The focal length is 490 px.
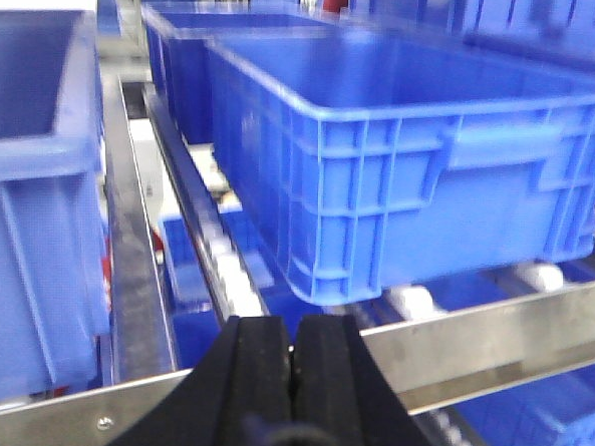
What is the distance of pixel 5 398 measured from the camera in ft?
1.04

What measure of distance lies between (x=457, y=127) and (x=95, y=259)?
27.5cm

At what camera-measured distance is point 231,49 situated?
26.65 inches

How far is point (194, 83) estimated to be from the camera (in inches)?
27.90

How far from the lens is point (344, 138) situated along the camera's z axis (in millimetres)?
362

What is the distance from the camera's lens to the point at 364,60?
0.76 m

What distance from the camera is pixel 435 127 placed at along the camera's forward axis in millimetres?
378

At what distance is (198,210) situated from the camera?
0.53m

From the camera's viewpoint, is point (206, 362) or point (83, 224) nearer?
point (206, 362)

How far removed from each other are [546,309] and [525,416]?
0.52 meters

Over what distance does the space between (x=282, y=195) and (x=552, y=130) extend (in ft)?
0.75

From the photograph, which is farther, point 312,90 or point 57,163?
point 312,90

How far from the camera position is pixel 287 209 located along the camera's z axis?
0.44 m

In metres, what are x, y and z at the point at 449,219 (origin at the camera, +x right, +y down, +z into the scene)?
(0.128, -0.003, 0.430)

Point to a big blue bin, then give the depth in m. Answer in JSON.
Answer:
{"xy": [414, 158], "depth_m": 0.389}

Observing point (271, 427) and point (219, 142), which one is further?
point (219, 142)

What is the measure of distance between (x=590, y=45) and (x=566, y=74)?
506 millimetres

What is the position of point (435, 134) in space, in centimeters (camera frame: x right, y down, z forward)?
(10.5, -6.7, 38.1)
